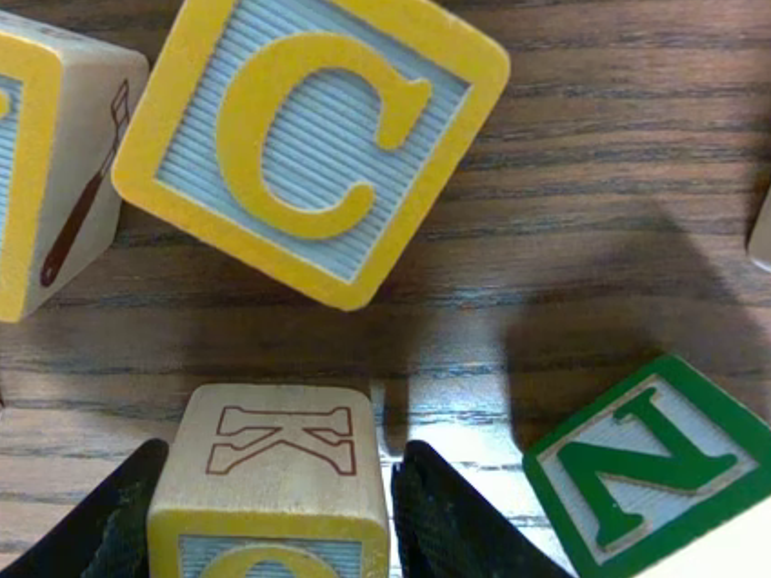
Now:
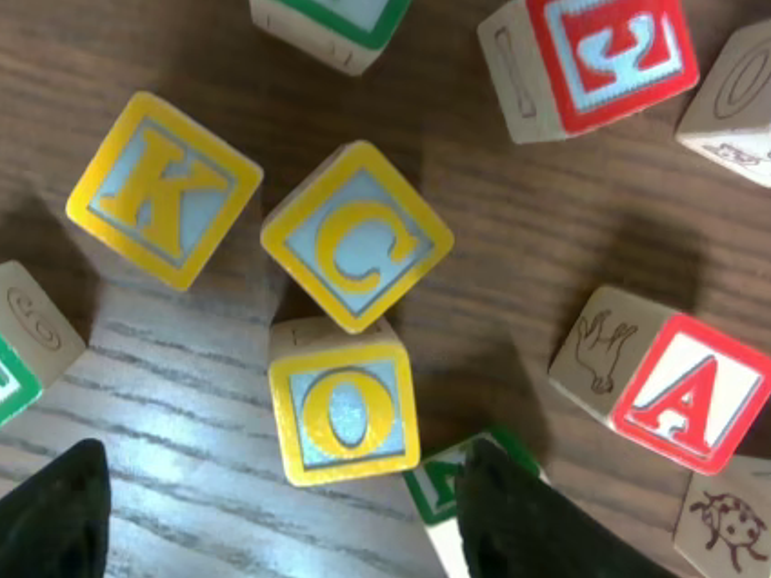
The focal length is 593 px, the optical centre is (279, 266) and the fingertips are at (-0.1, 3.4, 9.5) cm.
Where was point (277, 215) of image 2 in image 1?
[127, 127]
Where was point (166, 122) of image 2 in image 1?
out of view
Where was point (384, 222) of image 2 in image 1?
[343, 70]
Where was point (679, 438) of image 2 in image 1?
out of view
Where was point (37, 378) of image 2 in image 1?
out of view
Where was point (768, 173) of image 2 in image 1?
out of view
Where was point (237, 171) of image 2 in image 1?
[13, 66]
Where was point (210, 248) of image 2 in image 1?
[26, 234]
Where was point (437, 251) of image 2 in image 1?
[478, 94]
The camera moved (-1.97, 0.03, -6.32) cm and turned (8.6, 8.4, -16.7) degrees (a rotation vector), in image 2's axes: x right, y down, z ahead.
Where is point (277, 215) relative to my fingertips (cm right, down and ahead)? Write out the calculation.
Same point in image 1: (127, 127)
Lens distortion: small
Without the rotation = (127, 127) rotated by (-8.6, -8.4, 16.7) degrees = (72, 163)
Shift in x = 72 − 277 = -205 px
Pixels from centre = 72 − 279 = -207 px
Depth = (focal length × move right − pixels from centre × move ahead) / shift = (593 × (-1.97) − (-207) × (-6.32)) / (-205) = (-1168.21 − 1308.24) / (-205) = -2476.45 / (-205) = 12.1 cm
Right of the camera = (x − centre x) × depth / focal length = (277 − 279) × 12.1 / 593 = 0.0 cm
Down from the camera = (y − centre y) × depth / focal length = (215 − 266) × 12.1 / 593 = -1.0 cm
From the fingertips = (right, down, depth) − fingertips = (0.0, -1.0, 12.1) − (-0.1, 3.4, 9.5) = (0.1, -4.4, 2.6) cm
Would closing now pinch that exact spot? no
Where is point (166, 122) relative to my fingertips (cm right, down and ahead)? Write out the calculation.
Same point in image 1: out of view, so can't triangulate
Depth ≈ 11.6 cm
Right of the camera = (x − centre x) × depth / focal length = (166 − 279) × 11.6 / 593 = -2.2 cm
Down from the camera = (y − centre y) × depth / focal length = (122 − 266) × 11.6 / 593 = -2.8 cm
From the fingertips = (right, down, depth) − fingertips = (-2.2, -2.8, 11.6) − (-0.1, 3.4, 9.5) = (-2.1, -6.2, 2.1) cm
Would closing now pinch that exact spot? no
